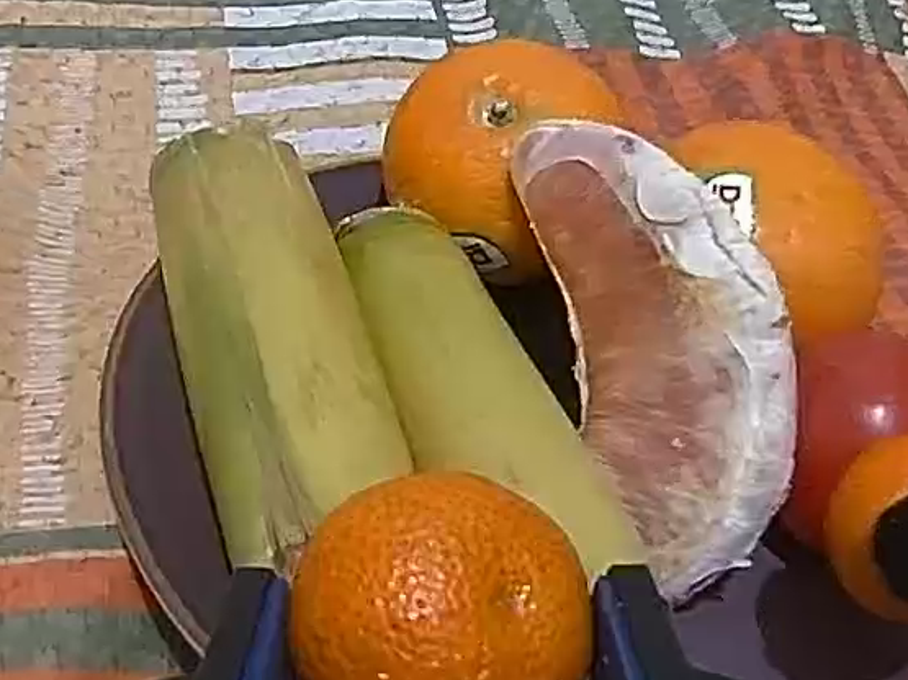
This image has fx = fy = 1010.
- Is the peeled pomelo segment's pixel x-coordinate less than half the image width?
- no
- If the camera swivels sideways, in which direction, left or right, does the peeled pomelo segment get centred before it is lost?
- right
